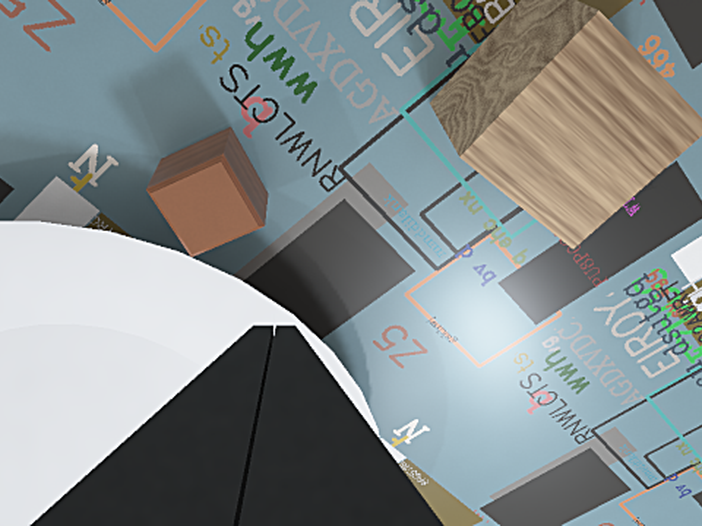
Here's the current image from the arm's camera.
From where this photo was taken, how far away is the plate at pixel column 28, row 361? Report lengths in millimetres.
223 millimetres
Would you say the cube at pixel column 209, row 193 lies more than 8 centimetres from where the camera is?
Yes
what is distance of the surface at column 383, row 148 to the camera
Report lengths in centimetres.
19.3 centimetres
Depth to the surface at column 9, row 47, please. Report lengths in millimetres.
170 millimetres
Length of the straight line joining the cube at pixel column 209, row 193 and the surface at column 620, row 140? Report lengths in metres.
0.105 metres
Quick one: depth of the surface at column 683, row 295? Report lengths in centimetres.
23.1 centimetres
